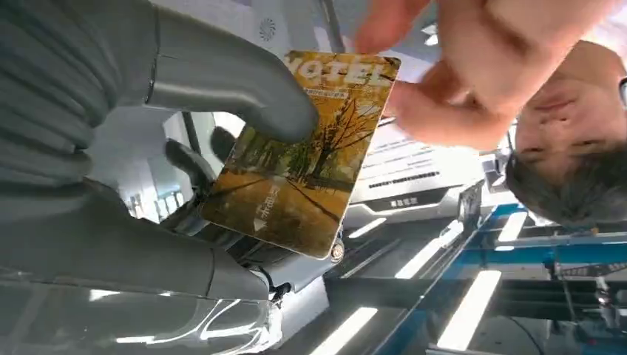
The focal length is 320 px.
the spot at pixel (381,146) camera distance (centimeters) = 800.7
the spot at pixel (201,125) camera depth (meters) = 3.552
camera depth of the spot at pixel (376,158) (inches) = 320.3
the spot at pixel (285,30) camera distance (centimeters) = 129.4
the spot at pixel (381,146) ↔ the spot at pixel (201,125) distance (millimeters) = 5337
